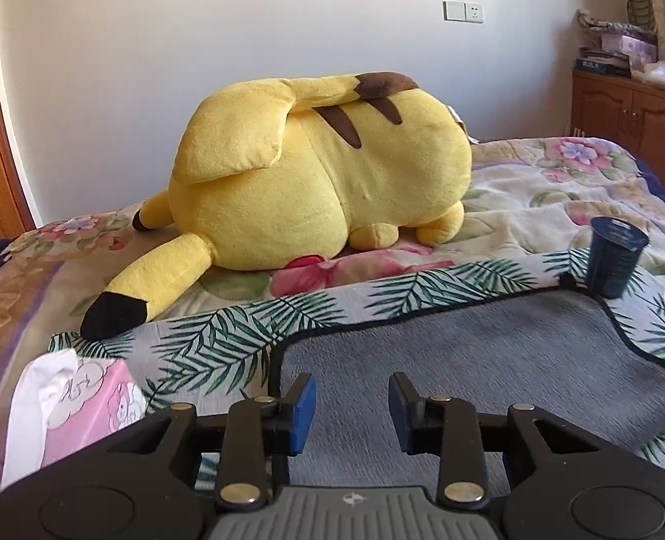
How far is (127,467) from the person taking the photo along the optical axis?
6.1 centimetres

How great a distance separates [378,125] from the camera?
42.2cm

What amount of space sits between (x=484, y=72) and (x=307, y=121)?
50.39 inches

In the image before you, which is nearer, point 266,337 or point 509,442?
point 509,442

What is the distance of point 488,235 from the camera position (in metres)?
0.479

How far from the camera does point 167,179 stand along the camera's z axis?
138.8 cm

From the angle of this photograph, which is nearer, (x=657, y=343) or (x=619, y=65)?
(x=657, y=343)

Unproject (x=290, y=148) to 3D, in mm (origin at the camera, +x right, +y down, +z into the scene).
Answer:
(-48, -136, 406)

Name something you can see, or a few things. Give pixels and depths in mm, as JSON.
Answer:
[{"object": "palm-leaf cloth", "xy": [229, 329], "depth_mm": 331}, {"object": "pink tissue pack", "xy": [82, 400], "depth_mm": 191}, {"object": "floral bedspread", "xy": [555, 202], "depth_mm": 553}, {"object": "big yellow plush toy", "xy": [321, 171], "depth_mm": 421}, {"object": "grey towel", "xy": [479, 359], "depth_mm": 256}, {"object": "dark blue cup", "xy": [613, 260], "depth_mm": 289}]

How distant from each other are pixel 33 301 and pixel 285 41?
1199mm

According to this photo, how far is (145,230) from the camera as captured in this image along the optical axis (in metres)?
0.575

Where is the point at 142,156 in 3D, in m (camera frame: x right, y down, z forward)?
(-0.756, -0.456, 1.323)

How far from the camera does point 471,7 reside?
1173 millimetres

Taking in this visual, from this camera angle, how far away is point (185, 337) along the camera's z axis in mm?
325

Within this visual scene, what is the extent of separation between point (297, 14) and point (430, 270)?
1231mm

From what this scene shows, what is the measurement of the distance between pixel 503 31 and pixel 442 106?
4.094 ft

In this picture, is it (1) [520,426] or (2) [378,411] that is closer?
(1) [520,426]

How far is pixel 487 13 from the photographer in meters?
1.187
